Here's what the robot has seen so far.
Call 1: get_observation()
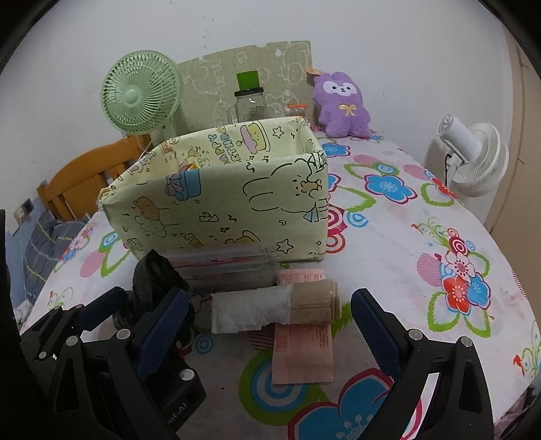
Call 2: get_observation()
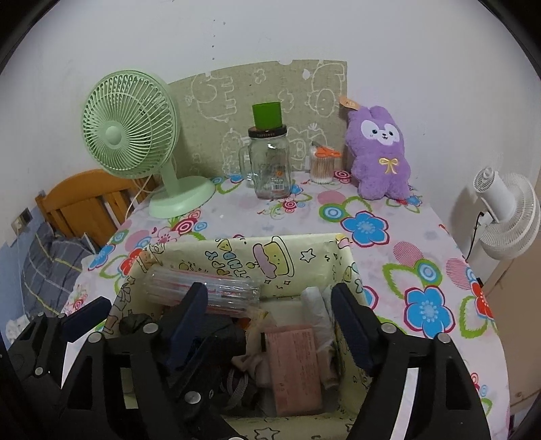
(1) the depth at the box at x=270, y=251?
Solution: 177 mm
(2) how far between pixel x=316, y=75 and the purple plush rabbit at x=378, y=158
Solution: 232 mm
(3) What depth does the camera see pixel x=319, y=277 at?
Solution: 193 mm
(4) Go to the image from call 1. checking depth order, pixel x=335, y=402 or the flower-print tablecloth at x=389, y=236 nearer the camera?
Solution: pixel x=335, y=402
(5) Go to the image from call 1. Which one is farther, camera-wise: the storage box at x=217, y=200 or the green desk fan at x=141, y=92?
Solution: the green desk fan
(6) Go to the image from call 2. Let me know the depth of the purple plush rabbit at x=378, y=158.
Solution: 346 mm
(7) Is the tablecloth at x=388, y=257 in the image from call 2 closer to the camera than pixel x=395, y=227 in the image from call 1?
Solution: no
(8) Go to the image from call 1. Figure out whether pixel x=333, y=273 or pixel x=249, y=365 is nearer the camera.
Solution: pixel x=249, y=365
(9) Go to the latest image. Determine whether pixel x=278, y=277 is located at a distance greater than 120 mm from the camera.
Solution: yes
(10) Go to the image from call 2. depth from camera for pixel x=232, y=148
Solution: 493 mm
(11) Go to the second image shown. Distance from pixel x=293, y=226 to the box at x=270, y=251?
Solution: 169 mm
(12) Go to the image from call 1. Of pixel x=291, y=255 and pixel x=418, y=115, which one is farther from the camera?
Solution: pixel x=418, y=115
